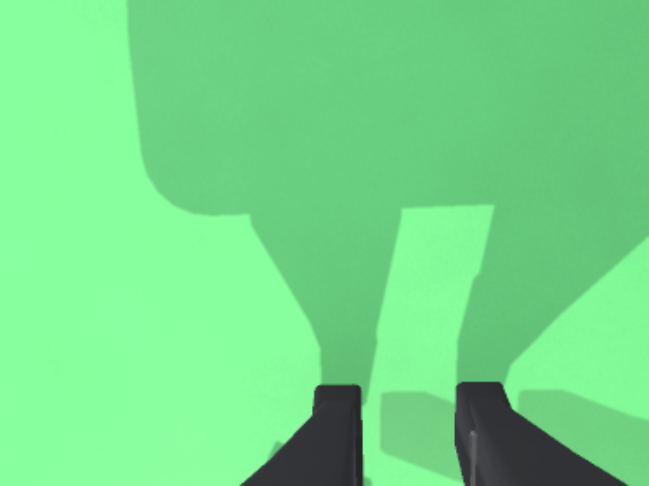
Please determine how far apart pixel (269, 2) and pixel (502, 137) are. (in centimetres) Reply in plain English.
The vector from pixel (269, 2) to pixel (502, 137) has a length of 5.5 centimeters.
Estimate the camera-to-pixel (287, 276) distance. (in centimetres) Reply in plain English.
The distance from the camera to pixel (287, 276) is 14.0 centimeters.
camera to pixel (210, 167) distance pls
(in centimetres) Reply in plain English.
The distance from the camera to pixel (210, 167) is 13.2 centimeters.
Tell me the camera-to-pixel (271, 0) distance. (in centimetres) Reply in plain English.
The camera sees pixel (271, 0) at a depth of 12.0 centimeters.
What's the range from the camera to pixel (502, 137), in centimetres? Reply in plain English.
Along the camera's viewing axis, pixel (502, 137) is 12.8 centimeters out.
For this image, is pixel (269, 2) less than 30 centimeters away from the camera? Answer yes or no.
Yes.
